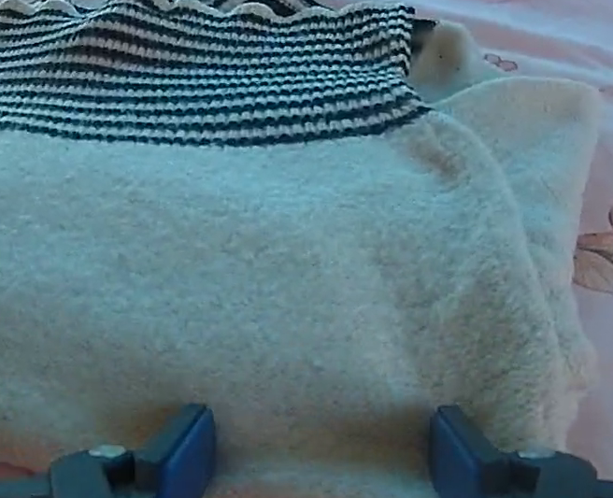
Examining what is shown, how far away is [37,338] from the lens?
0.613ft

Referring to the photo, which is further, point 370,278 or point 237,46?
point 237,46

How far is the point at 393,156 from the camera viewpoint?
24.5 cm

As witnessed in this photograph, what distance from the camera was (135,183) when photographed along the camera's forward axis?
0.761 feet

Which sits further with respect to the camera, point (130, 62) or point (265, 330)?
point (130, 62)

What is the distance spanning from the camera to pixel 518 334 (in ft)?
0.59

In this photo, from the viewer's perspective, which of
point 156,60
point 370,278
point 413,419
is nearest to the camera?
point 413,419

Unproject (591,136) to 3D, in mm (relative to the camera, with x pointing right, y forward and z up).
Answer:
(116, 266, 47)

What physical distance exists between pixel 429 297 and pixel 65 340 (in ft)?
0.34

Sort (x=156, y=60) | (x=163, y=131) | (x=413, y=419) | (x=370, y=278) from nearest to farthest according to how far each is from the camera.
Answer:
(x=413, y=419) → (x=370, y=278) → (x=163, y=131) → (x=156, y=60)

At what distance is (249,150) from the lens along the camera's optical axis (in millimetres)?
252

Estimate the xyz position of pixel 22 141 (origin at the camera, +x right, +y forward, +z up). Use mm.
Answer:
(-112, 257, 43)

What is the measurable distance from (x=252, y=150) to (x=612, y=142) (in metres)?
0.16

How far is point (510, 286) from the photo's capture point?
189 mm

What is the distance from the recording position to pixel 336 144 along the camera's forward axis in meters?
0.25

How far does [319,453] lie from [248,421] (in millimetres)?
20

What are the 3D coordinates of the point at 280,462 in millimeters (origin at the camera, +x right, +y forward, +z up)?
(-7, 167, -53)

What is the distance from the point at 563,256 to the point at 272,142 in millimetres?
113

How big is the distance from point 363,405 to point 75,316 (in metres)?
0.09

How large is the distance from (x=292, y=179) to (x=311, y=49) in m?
0.12

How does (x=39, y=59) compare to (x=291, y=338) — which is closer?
(x=291, y=338)

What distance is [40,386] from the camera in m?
0.18

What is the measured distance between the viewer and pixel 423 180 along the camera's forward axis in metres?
0.23
